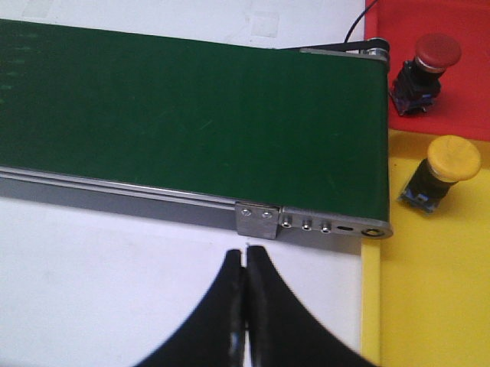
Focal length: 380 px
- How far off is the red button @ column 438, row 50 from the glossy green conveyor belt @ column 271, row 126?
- Somewhere around 6.4 inches.
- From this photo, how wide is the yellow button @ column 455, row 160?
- It's about 1.4 inches across.
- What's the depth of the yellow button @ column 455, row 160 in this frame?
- 11.0 inches from the camera.
